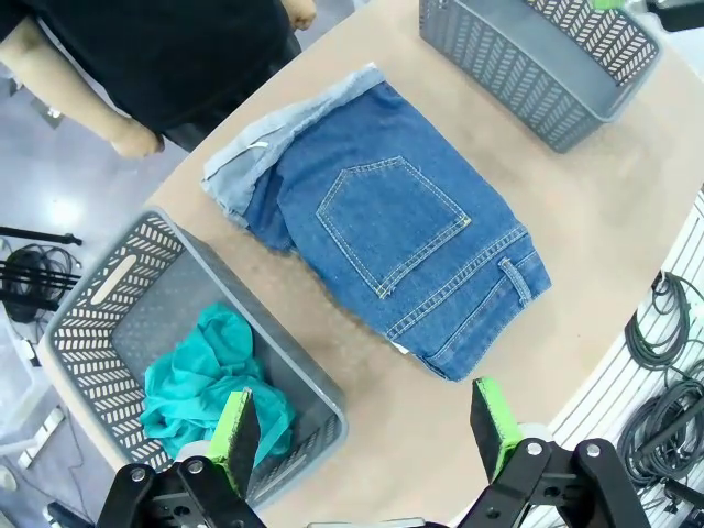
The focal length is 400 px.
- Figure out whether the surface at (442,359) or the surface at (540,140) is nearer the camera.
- The surface at (442,359)
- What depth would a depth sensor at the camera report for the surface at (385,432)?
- Approx. 45.1 centimetres
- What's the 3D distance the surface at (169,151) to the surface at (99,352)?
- Approx. 124.9 centimetres
